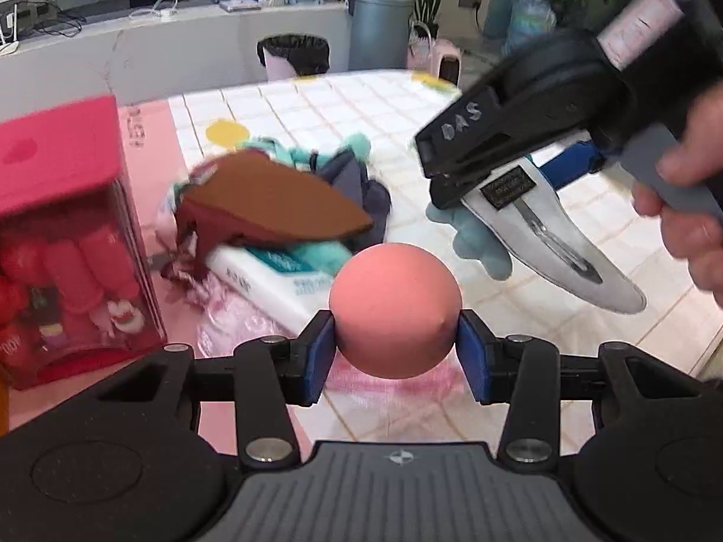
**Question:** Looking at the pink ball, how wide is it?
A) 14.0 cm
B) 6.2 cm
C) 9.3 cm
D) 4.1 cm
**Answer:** D

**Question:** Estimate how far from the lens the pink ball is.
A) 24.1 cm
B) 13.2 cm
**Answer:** B

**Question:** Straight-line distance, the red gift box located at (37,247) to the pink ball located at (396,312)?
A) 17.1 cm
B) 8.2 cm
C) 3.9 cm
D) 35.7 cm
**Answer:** A

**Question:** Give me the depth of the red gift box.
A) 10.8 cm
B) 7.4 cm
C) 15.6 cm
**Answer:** C

